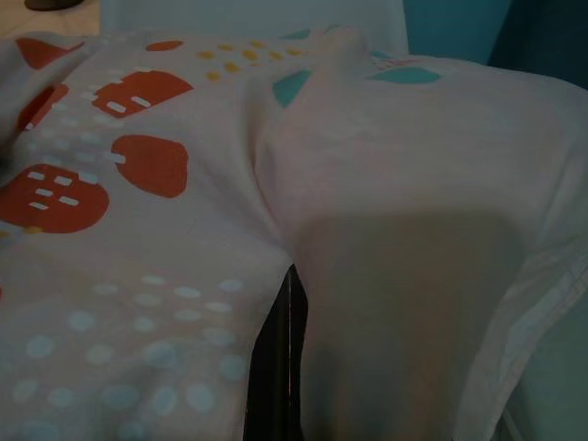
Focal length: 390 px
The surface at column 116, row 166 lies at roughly 12 cm from the camera.
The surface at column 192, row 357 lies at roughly 9 cm from the camera.
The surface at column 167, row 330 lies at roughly 9 cm from the camera.
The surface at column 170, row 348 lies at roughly 9 cm from the camera.
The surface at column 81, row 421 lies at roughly 8 cm from the camera.
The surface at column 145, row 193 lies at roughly 12 cm from the camera.
